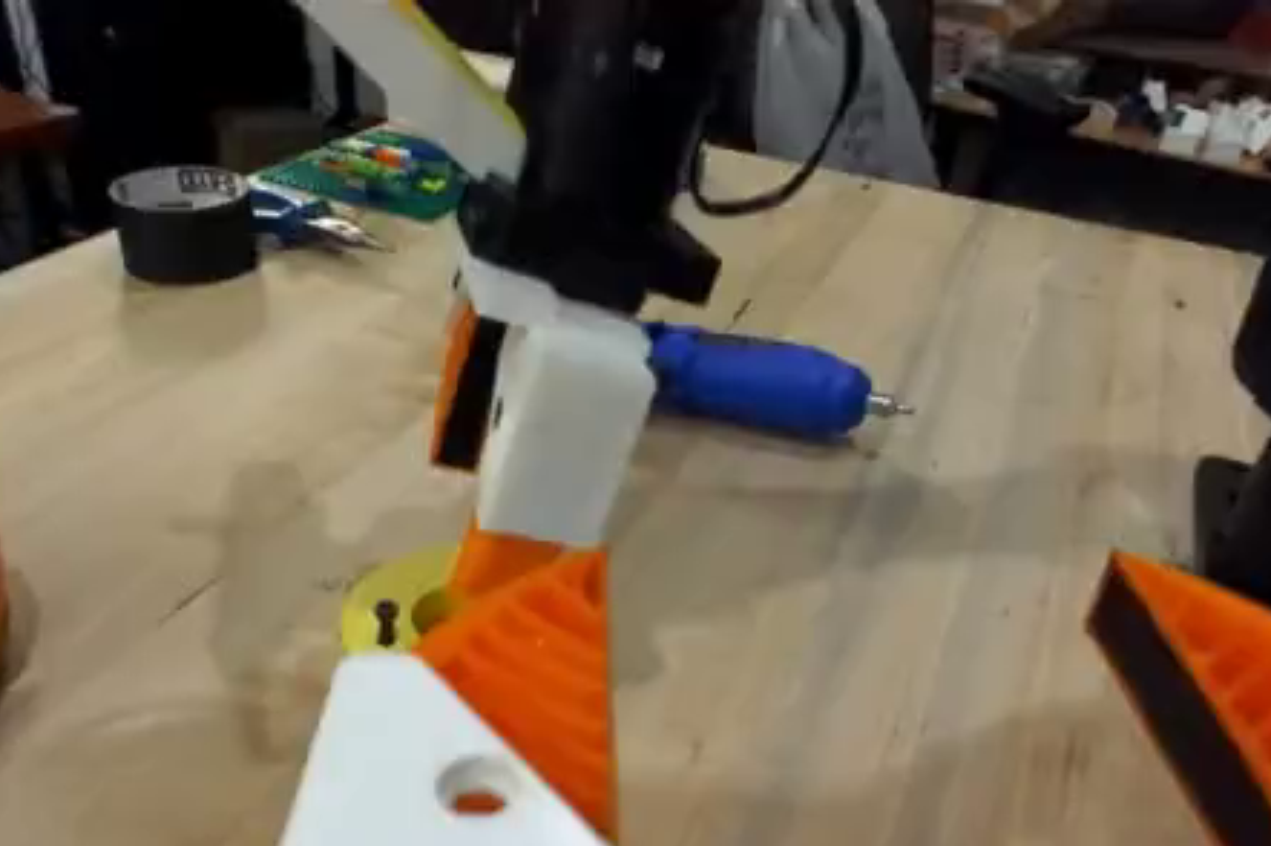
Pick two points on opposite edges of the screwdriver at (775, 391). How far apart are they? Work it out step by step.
Real size ≈ 4.5 cm
Endpoints: (768, 429), (784, 344)
Size in pixels = √((784 - 768)² + (429 - 344)²) = 86 px
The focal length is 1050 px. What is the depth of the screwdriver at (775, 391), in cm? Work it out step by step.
Distance = focal length · real size / size in pixels = 1050 · 4.5 / 86 = 54.9 cm
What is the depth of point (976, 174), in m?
1.89
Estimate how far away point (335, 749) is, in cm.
13.2
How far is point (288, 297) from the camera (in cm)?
66.3
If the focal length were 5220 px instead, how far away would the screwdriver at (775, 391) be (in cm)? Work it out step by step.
Distance = focal length · real size / size in pixels = 5220 · 4.5 / 86 = 273.1 cm
